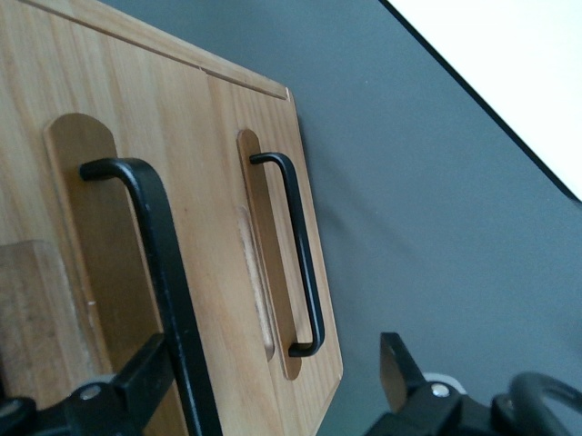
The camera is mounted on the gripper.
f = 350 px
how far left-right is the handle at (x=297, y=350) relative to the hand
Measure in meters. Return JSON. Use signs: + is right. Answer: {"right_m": 0.011}
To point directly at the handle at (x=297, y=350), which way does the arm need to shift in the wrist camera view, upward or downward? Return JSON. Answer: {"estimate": "down"}
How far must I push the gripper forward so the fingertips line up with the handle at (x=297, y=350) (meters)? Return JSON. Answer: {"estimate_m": 0.132}
